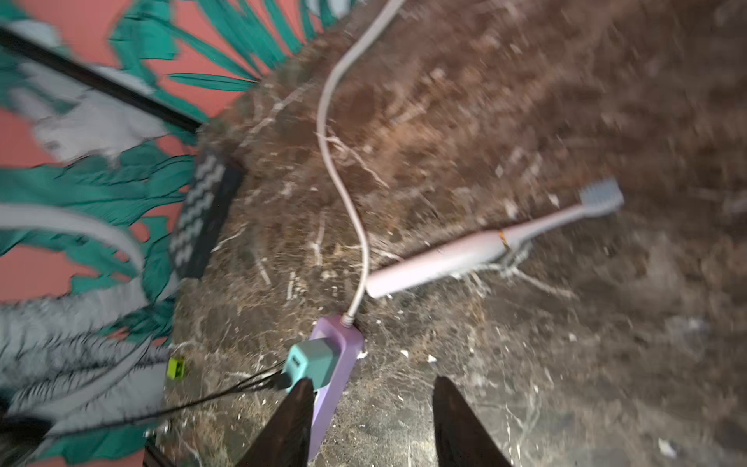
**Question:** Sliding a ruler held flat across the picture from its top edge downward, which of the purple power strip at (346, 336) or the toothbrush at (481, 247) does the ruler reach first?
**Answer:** the toothbrush

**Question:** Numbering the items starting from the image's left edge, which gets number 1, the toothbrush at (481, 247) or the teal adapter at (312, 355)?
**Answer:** the teal adapter

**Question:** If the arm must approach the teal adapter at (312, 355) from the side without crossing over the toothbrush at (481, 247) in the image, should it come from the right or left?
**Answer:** left

